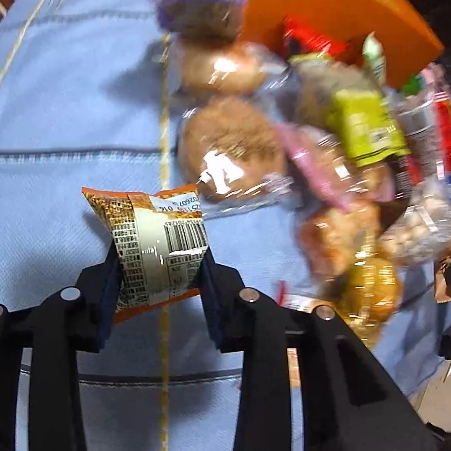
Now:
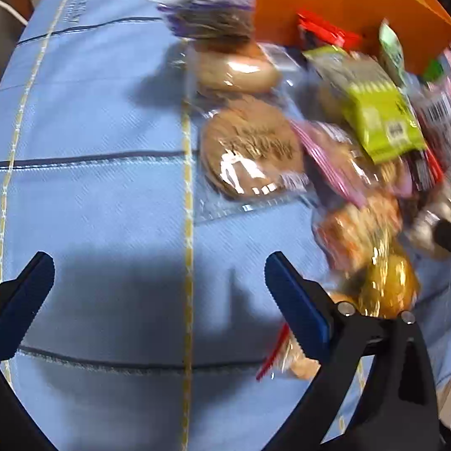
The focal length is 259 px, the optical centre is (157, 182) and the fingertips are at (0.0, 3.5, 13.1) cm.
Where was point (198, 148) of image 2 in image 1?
[176, 147]
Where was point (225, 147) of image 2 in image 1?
[207, 146]
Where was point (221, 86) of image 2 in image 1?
[205, 83]
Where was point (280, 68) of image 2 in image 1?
[265, 70]
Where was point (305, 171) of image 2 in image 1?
[287, 174]
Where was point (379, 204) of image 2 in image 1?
[361, 209]
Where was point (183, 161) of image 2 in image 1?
[159, 159]
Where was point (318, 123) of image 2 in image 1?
[301, 127]
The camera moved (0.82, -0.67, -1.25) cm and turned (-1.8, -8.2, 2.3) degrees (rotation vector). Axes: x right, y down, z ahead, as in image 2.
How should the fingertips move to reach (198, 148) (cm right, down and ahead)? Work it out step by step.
In image 1: (176, 147)
Lens distortion: small
Corrected for the turn = (176, 147) rotated by (1.8, 8.2, -2.3) degrees = (212, 136)
Parallax in x = 212 − 198 = 14 px
Pixels from centre = 212 − 157 = 55 px
Depth = (focal length × move right − pixels from centre × move ahead) / parallax = (259 × 0.82 − 55 × (-1.25)) / 14 = (212.38 − (-68.75)) / 14 = 281.13 / 14 = 20.1 cm
Right of the camera = (x − centre x) × depth / focal length = (198 − 157) × 20.1 / 259 = 3.2 cm
Down from the camera = (y − centre y) × depth / focal length = (148 − 182) × 20.1 / 259 = -2.6 cm
From the fingertips = (right, down, depth) − fingertips = (3.2, -2.6, 20.1) − (0.0, 3.5, 13.1) = (3.2, -6.1, 7.0) cm
Would the fingertips close on that exact spot? no
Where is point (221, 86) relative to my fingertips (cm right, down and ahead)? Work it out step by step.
In image 1: (205, 83)
Lens distortion: too large to triangulate
Depth by eye ≈ 17.7 cm
Right of the camera ≈ 4.7 cm
Down from the camera ≈ -7.0 cm
From the fingertips = (right, down, depth) − fingertips = (4.7, -7.0, 17.7) − (0.0, 3.5, 13.1) = (4.7, -10.5, 4.6) cm
Would the fingertips close on that exact spot? no
